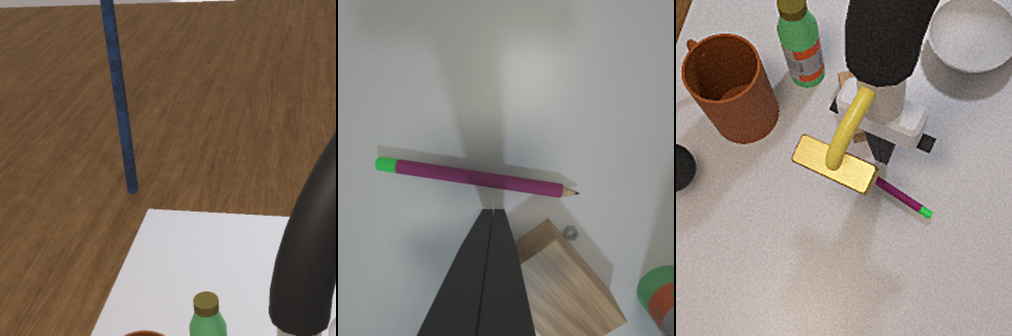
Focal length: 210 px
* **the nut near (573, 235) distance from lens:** 16.1 centimeters.
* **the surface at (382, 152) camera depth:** 15.0 centimeters.
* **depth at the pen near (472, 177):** 14.3 centimeters.
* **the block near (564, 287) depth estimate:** 14.2 centimeters.
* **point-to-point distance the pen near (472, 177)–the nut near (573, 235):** 8.8 centimeters.
